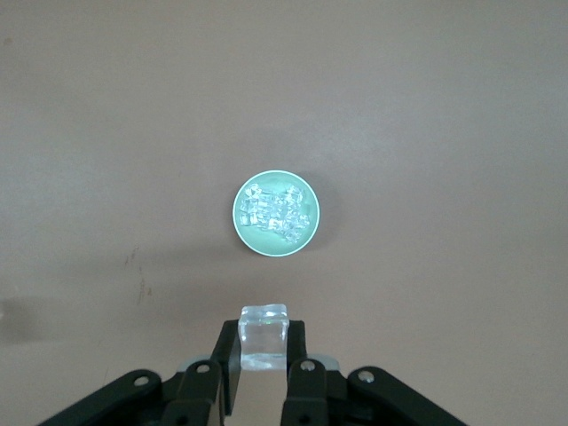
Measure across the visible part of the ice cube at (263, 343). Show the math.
Physical size ~ 2.8 cm
Endpoints: (263, 305), (263, 370)
Size in the image = 370 - 305 = 65 px
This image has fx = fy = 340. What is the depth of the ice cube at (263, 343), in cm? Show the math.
Depth = focal length * physical size / size in the image = 340 * 2.8 / 65 = 14.6 cm
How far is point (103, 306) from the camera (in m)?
0.600
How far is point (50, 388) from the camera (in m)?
0.613
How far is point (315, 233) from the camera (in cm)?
58.8
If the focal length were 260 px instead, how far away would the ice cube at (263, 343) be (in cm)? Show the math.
Depth = focal length * physical size / size in the image = 260 * 2.8 / 65 = 11.2 cm
